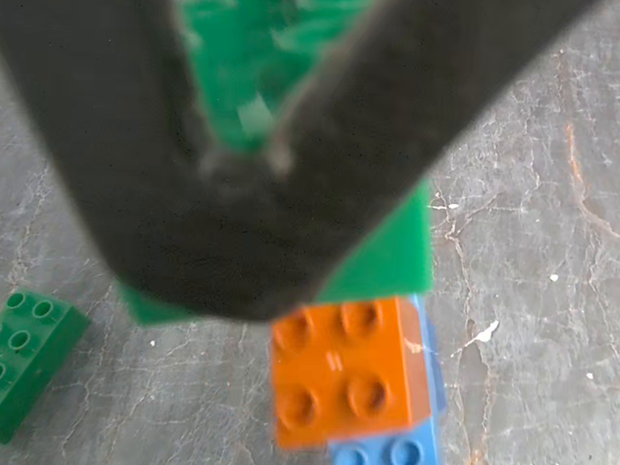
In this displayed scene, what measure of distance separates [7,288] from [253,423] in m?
0.166

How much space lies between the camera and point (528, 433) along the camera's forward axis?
8.84 inches

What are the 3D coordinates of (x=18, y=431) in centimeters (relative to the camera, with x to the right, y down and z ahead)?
(-13.5, 9.1, 27.8)

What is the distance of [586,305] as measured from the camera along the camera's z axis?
0.252 m

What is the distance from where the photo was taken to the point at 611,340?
0.239 meters

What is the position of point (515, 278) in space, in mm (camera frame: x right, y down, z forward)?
(124, 26, 269)

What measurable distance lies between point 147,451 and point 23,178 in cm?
20.2

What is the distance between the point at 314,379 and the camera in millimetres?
113

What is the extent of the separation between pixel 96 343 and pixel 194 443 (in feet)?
0.262

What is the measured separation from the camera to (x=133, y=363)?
286 mm

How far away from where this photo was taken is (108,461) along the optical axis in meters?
0.261

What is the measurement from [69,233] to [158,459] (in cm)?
15.0

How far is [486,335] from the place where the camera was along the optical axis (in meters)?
0.255

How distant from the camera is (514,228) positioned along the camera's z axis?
288 millimetres

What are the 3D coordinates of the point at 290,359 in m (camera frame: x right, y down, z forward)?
(-0.003, 0.028, 0.116)

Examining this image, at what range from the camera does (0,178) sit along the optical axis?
0.373 metres
